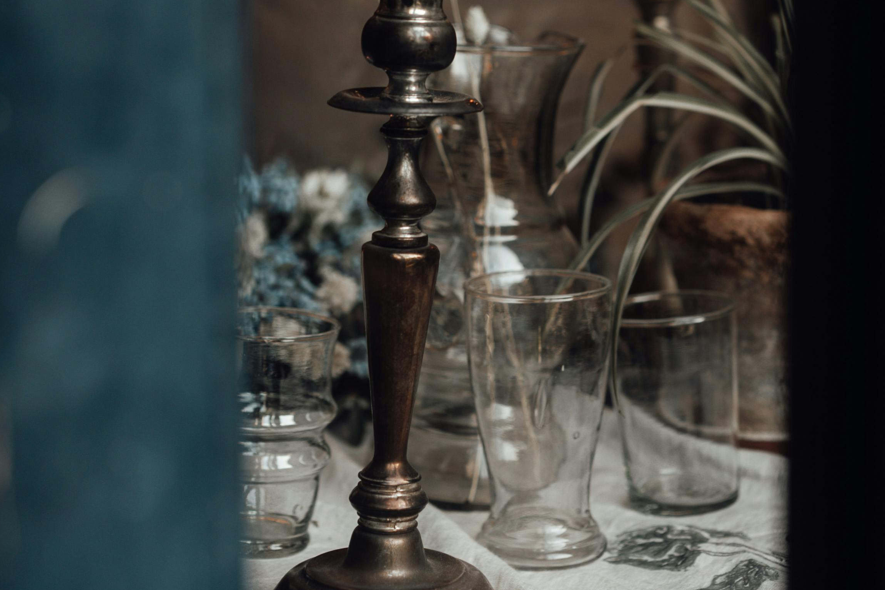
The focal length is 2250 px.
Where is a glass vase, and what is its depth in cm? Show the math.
Location: (486, 236)
Opposite edges: (434, 500), (522, 47)
Size in pixels = √((522 - 434)² + (500 - 47)²) = 461 px
Real size ≈ 21.3 cm
Depth = focal length · real size / size in pixels = 2250 · 21.3 / 461 = 104.0 cm
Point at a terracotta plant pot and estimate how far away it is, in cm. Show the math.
Location: (754, 288)
Opposite edges: (715, 206), (783, 444)
Size in pixels = √((783 - 715)² + (444 - 206)²) = 248 px
Real size ≈ 11.9 cm
Depth = focal length · real size / size in pixels = 2250 · 11.9 / 248 = 108.0 cm
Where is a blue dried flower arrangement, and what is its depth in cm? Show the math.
Location: (309, 263)
Opposite edges: (276, 159), (361, 436)
Size in pixels = √((361 - 276)² + (436 - 159)²) = 290 px
Real size ≈ 14.4 cm
Depth = focal length · real size / size in pixels = 2250 · 14.4 / 290 = 111.7 cm
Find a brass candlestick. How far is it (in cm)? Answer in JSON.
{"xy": [387, 558], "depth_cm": 85.5}
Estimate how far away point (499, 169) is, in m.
1.040
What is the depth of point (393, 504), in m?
0.860
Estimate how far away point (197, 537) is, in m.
0.574
